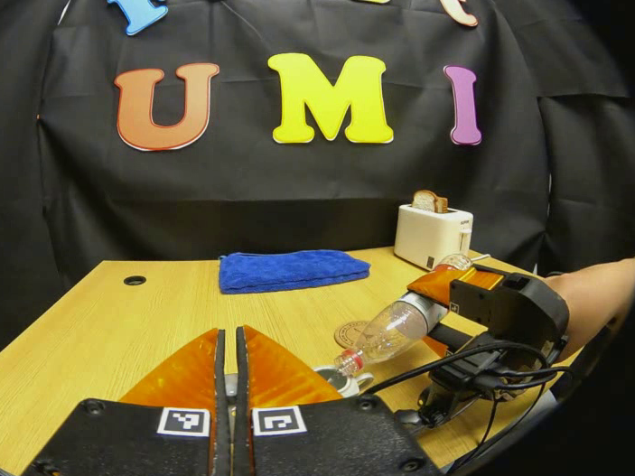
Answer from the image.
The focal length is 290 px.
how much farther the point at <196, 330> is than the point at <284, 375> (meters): 0.296
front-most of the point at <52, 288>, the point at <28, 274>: point at <28, 274>
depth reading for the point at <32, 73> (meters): 0.364
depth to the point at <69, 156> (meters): 0.524
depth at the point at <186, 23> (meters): 0.549
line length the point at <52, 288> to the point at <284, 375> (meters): 0.868
